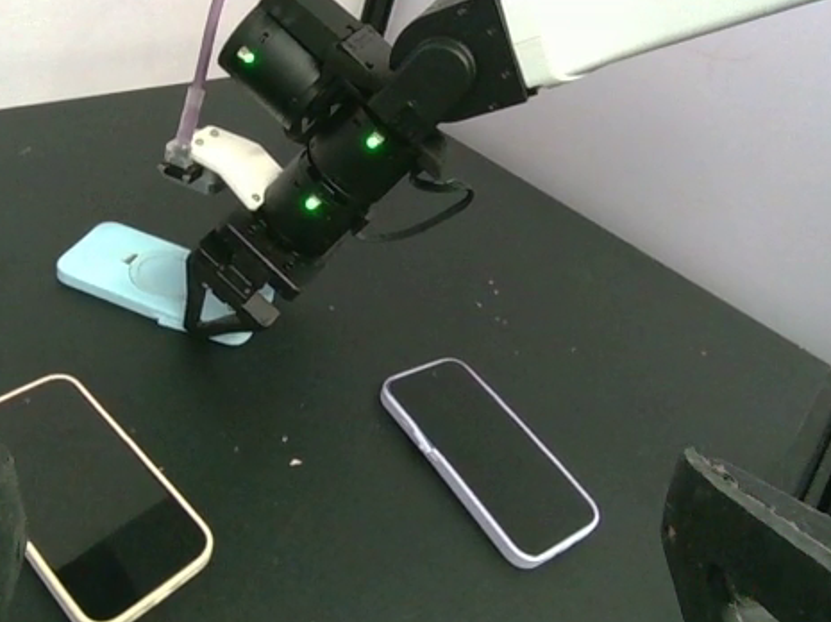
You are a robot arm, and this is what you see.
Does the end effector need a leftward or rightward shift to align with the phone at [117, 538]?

Left, judging by the image.

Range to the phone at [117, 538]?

Roughly 35.2 cm.

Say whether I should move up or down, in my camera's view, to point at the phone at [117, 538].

Down, in the image.

